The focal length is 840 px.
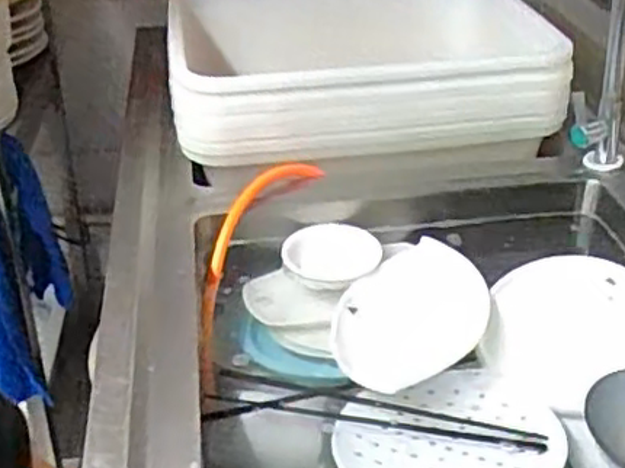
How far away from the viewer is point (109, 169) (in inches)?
67.58

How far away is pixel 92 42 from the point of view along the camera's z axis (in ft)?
5.22

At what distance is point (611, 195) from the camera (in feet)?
3.42

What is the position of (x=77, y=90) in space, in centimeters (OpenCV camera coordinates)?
(-45.6, -28.0, 167.8)

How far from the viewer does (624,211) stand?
1.02 meters

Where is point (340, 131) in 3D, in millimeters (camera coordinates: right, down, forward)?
(35, -127, 1046)

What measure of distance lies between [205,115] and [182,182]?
8.8cm

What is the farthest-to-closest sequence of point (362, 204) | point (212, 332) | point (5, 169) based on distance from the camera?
1. point (5, 169)
2. point (362, 204)
3. point (212, 332)

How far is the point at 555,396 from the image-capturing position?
79.1 cm

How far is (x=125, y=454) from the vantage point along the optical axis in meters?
0.68

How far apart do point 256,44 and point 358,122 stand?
1.200 ft

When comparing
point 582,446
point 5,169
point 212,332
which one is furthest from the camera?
point 5,169

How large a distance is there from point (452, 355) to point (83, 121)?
1109mm

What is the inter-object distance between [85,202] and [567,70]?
3.316 ft

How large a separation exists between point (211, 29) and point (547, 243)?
0.65 m

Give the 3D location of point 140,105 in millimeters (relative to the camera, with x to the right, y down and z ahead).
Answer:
(-265, -199, 1321)

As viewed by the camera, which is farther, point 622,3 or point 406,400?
point 622,3

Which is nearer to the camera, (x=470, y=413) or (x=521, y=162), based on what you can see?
(x=470, y=413)

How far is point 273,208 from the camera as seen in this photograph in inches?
40.43

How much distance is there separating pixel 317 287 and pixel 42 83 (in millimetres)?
788

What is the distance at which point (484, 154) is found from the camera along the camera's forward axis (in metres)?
1.09

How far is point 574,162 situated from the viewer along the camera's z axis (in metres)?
1.07
